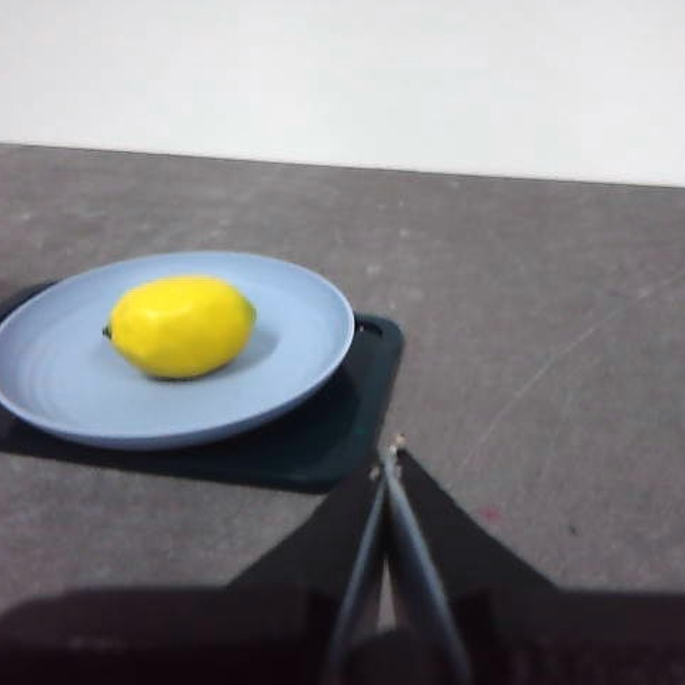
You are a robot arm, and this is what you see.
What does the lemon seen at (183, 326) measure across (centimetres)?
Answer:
approx. 7.5 cm
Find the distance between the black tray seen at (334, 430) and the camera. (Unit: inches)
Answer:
approx. 13.2 in
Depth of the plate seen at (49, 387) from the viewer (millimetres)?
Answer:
approx. 351 mm
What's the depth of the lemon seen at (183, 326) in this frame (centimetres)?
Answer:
approx. 33.4 cm
